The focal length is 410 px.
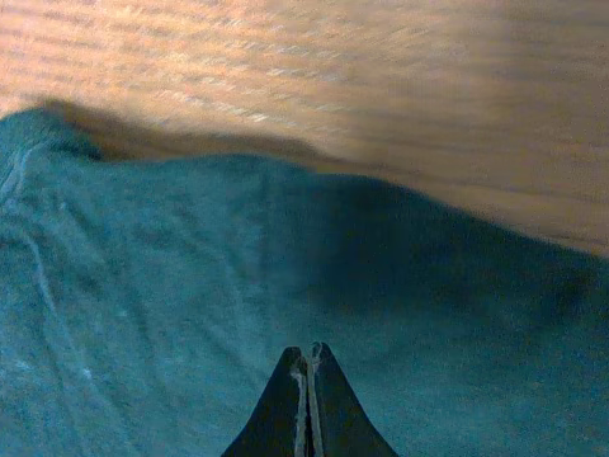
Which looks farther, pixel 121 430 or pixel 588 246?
pixel 121 430

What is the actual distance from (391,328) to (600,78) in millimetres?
95

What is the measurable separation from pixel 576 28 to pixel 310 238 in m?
0.098

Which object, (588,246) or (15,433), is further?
(15,433)

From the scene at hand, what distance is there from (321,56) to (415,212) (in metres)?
0.056

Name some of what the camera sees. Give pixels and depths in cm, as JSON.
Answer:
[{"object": "fabric", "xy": [156, 292], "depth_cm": 13.7}]

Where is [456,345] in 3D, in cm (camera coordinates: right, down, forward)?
(4.6, 3.6, 12.5)

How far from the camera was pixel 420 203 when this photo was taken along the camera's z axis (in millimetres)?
125

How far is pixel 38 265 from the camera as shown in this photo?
141 mm

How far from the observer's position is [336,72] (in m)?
0.126

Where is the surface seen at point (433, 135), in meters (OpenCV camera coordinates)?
(0.039, -0.028, 0.123)

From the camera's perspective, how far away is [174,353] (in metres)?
0.136

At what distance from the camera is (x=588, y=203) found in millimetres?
119

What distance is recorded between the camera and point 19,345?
0.472 feet

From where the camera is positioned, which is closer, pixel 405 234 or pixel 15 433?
pixel 405 234

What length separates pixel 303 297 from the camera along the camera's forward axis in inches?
5.16

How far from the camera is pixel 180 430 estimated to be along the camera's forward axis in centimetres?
13.7

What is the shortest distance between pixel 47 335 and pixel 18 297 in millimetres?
17
